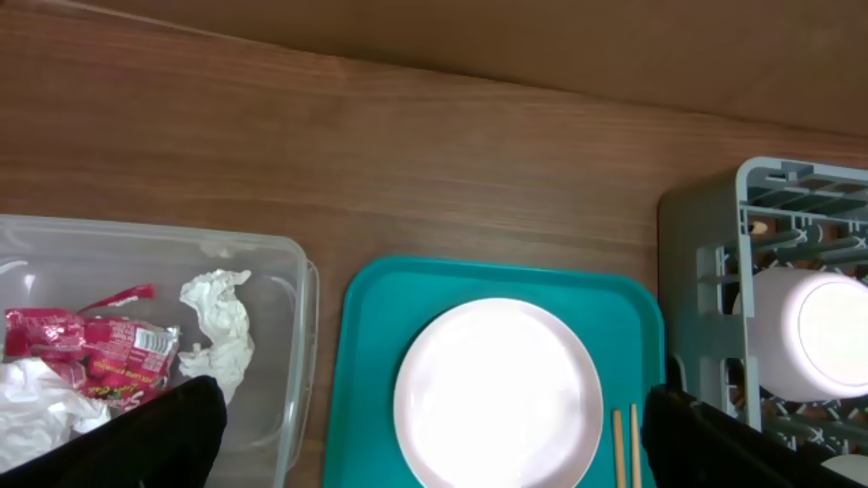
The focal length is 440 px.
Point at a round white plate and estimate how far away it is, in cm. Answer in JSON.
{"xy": [498, 393], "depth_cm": 40.3}
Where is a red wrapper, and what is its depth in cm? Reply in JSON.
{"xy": [82, 359], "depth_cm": 36.4}
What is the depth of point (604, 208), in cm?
45.7
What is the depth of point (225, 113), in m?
0.444
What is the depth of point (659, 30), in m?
0.378
